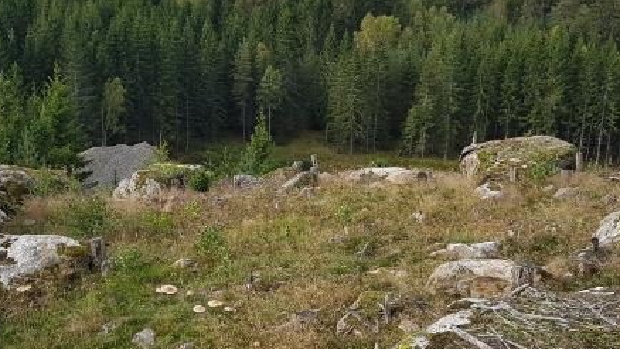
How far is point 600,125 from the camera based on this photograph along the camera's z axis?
250 ft

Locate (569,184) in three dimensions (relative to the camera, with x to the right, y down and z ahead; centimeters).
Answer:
(837, 32, 2214)

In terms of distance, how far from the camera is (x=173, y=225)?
2019 centimetres

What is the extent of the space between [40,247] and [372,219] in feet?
27.5

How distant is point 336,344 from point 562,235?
25.0 ft

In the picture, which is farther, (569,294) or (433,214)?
(433,214)

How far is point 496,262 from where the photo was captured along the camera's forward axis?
493 inches

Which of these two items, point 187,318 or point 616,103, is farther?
point 616,103

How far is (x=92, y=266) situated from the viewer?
15.5 m

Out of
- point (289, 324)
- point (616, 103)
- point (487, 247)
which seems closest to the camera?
point (289, 324)

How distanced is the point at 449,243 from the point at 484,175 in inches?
382

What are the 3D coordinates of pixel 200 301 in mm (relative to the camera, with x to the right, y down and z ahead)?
(-2046, 2394, 13513)

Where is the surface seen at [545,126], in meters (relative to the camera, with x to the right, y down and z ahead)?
(26.56, -5.42, 77.56)

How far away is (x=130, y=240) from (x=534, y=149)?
1901cm

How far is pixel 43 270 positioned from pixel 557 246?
10.9 meters

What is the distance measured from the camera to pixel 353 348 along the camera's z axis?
1067cm

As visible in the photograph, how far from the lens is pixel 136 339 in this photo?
1196 cm

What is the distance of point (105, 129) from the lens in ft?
265

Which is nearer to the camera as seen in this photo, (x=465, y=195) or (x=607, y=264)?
(x=607, y=264)

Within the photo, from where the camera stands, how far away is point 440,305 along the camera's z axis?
1155 cm

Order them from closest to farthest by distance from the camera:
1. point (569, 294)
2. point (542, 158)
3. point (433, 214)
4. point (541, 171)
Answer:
point (569, 294) < point (433, 214) < point (541, 171) < point (542, 158)

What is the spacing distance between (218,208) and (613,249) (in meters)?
12.1

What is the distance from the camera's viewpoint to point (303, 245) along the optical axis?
16990mm
